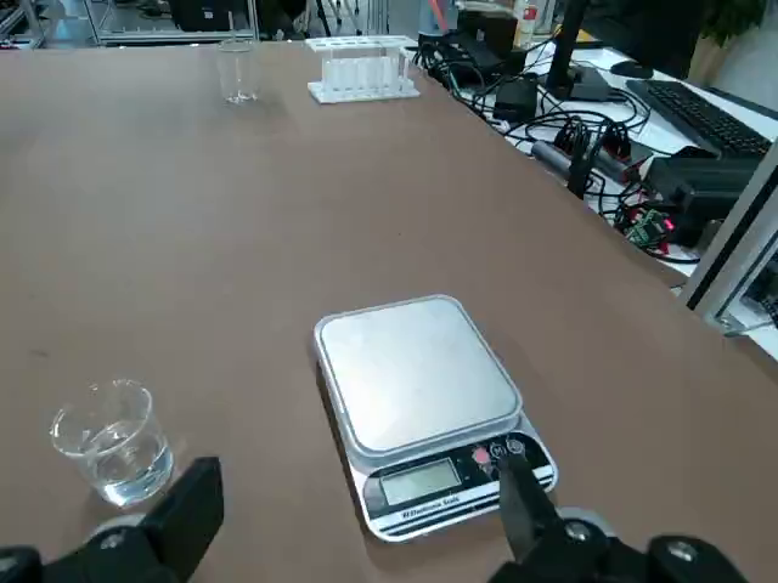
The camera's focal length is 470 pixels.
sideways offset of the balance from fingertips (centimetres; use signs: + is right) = +4
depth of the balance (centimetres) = 36
